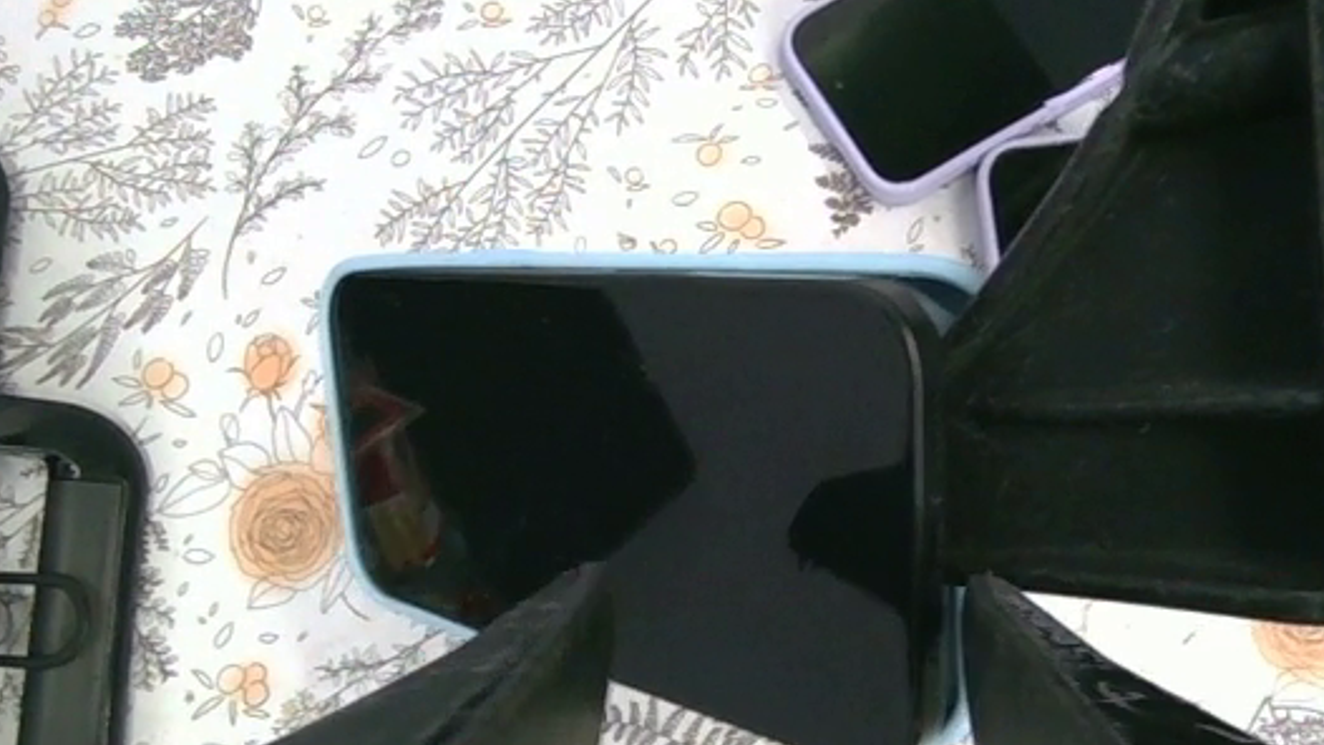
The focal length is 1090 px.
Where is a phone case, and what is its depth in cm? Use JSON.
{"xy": [1035, 142], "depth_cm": 34.9}
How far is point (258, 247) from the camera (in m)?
0.37
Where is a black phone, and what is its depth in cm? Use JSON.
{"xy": [658, 424], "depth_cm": 16.4}
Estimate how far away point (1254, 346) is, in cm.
12.6
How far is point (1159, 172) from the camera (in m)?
0.13
